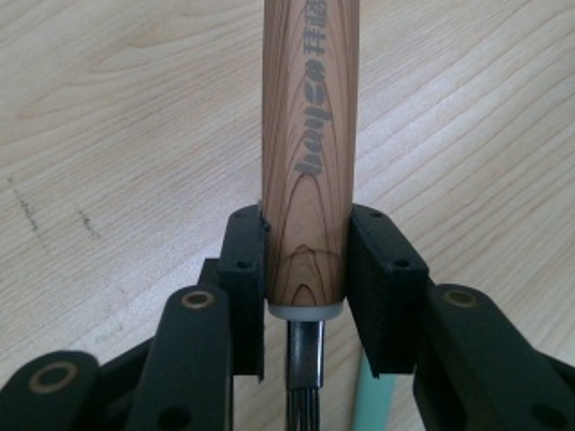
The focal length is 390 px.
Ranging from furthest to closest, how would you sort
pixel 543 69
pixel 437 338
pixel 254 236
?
pixel 543 69
pixel 254 236
pixel 437 338

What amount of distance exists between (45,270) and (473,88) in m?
0.216

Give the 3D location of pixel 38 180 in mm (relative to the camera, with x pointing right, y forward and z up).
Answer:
(-116, 174, 16)

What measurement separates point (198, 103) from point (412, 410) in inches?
6.47

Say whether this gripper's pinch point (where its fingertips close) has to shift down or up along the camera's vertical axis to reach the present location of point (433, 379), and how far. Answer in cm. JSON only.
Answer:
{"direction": "down", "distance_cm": 2.2}

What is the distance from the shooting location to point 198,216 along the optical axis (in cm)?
17.4

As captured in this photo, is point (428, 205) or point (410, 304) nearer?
point (410, 304)

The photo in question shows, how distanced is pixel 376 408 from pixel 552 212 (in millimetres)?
117

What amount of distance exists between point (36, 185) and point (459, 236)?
0.193m

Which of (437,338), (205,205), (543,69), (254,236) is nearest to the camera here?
(437,338)

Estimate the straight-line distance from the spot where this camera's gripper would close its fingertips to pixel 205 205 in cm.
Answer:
7.4

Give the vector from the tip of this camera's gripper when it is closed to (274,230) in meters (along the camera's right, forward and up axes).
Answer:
(-0.006, -0.018, 0.004)

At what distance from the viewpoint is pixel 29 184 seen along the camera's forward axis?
6.83 inches

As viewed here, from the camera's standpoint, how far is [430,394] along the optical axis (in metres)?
0.072

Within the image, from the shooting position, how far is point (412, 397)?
16.1cm

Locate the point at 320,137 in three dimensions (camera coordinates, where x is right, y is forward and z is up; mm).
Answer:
(8, 92, 18)

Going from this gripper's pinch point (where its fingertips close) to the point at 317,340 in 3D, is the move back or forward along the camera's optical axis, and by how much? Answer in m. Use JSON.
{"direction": "back", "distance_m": 0.017}

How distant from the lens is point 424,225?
0.177 m

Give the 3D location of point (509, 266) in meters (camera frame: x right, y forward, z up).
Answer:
(0.096, 0.175, -0.022)

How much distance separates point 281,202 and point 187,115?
110 millimetres

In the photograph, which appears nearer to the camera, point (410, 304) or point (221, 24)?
point (410, 304)

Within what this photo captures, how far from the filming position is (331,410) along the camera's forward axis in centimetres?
16.0

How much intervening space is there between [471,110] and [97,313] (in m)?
0.195

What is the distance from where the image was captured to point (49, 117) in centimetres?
18.0

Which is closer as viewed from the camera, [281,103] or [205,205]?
[281,103]

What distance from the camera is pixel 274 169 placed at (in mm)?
95

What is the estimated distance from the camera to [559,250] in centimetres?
17.7
